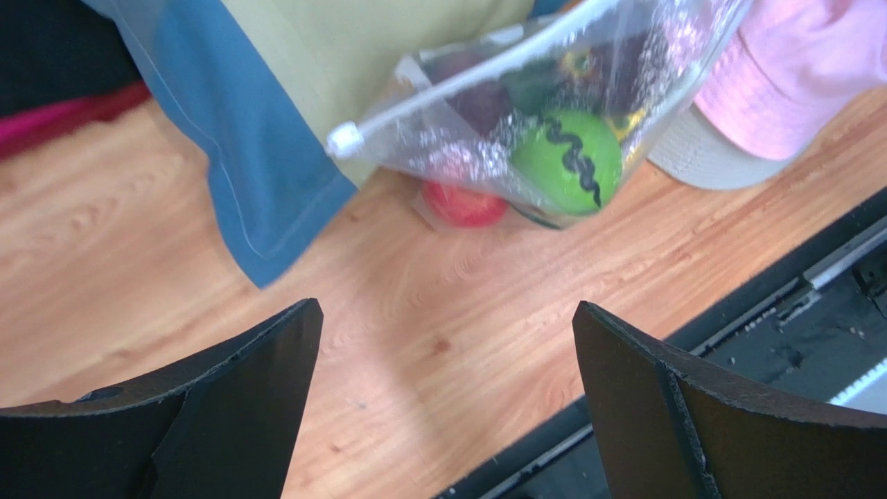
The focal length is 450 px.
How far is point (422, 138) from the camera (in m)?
0.245
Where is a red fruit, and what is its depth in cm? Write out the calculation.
Pixel: (466, 208)
Edge pixels: (422, 198), (503, 217)
Size in the image = √((503 − 422)² + (217 − 198)²) = 83 px
Actual size ≈ 6.5 cm
Depth = focal length × actual size ÷ size in the image = 450 × 6.5 ÷ 83 = 35.2 cm
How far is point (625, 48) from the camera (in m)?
0.260
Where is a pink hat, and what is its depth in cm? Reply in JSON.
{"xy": [802, 59], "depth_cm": 33.1}
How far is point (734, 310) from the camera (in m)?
0.460
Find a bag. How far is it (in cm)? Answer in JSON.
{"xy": [522, 115], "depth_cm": 26.3}
